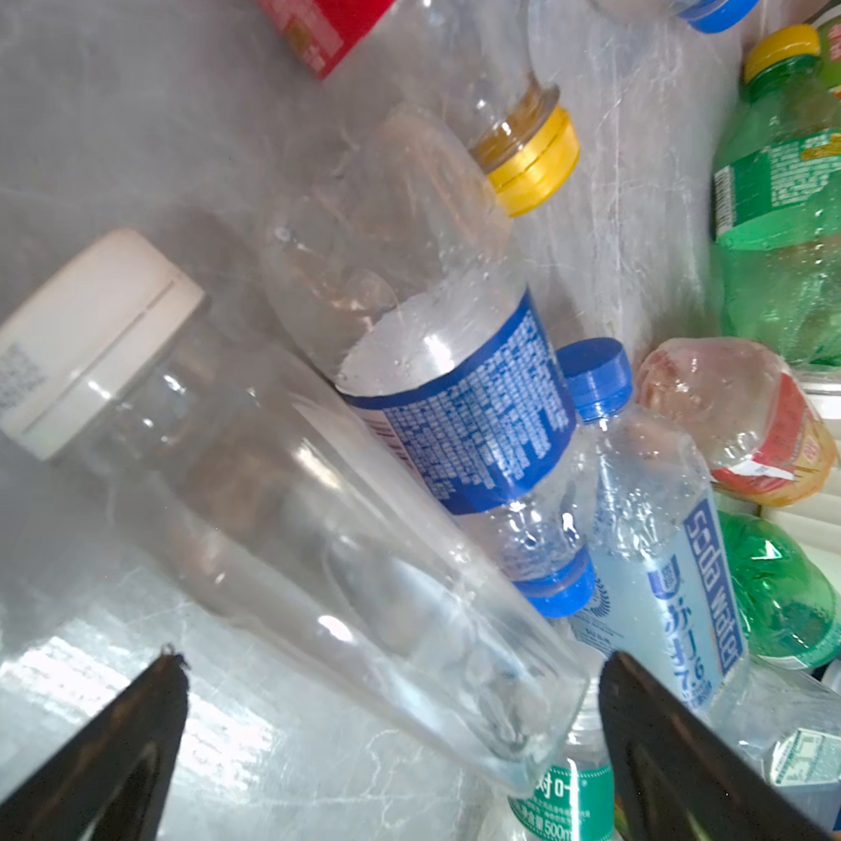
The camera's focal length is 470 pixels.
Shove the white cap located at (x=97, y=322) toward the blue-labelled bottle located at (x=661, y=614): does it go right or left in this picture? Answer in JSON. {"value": "right"}
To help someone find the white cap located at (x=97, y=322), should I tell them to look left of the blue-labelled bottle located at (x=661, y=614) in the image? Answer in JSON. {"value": "yes"}
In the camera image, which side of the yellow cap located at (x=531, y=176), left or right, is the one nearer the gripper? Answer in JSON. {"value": "left"}
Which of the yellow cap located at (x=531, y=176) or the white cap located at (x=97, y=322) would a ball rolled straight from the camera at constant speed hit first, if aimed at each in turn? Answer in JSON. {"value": "the white cap"}
